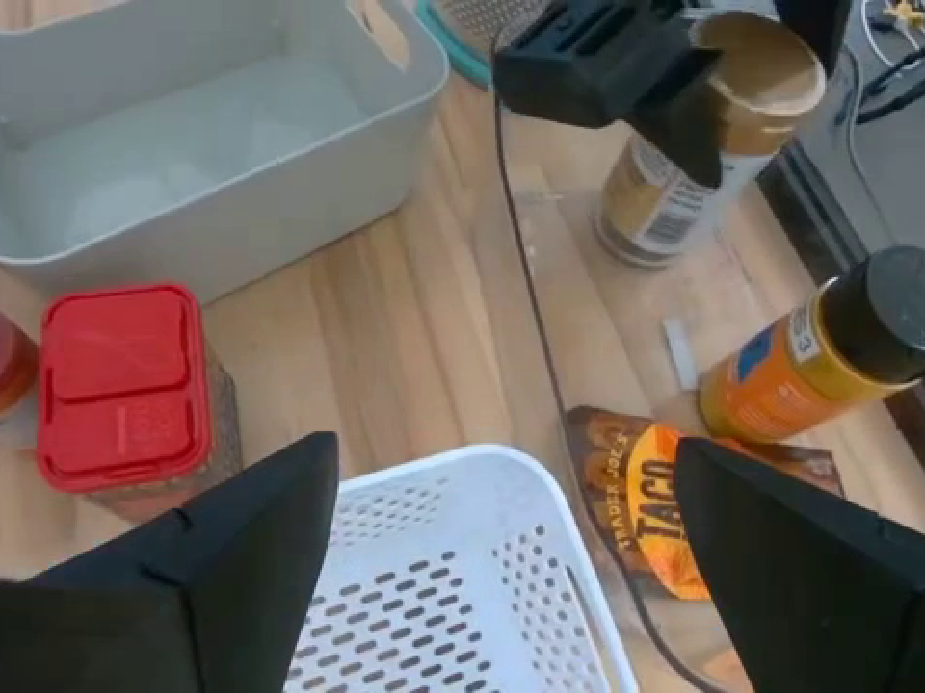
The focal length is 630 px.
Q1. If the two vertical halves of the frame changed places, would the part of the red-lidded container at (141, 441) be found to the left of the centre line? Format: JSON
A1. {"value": "no"}

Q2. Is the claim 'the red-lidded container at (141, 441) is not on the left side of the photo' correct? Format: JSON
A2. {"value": "no"}

